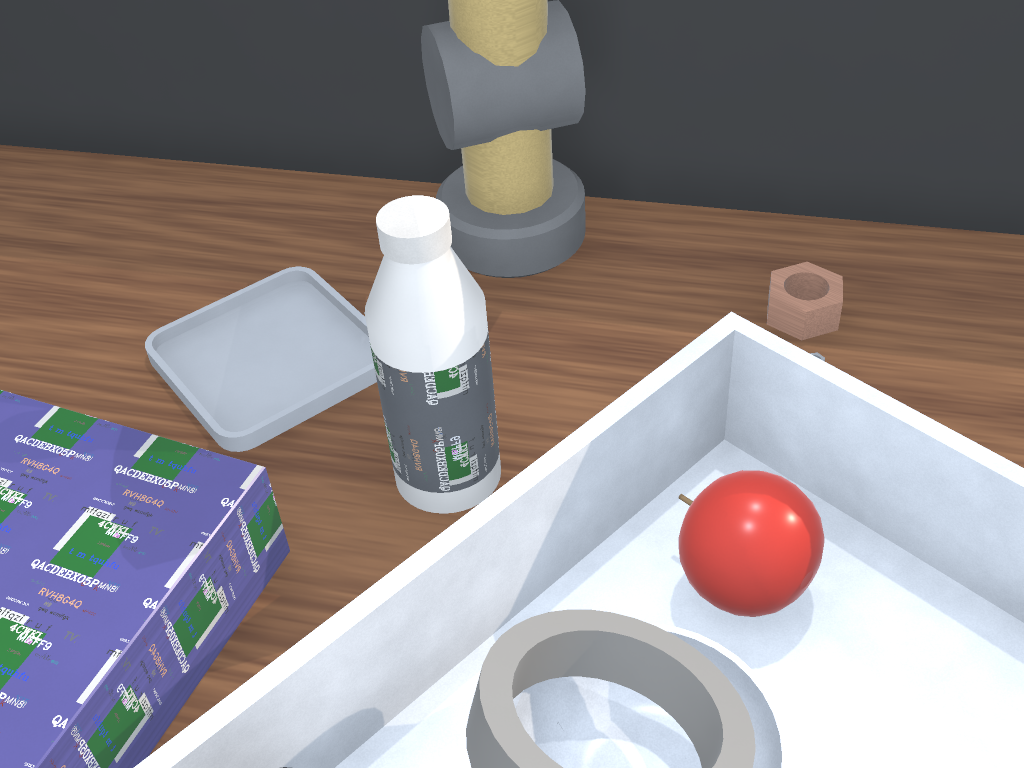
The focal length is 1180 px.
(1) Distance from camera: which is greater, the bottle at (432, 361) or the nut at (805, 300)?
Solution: the nut
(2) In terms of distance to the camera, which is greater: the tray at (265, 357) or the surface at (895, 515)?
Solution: the tray at (265, 357)
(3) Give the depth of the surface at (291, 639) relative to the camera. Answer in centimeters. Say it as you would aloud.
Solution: fifty-two centimetres
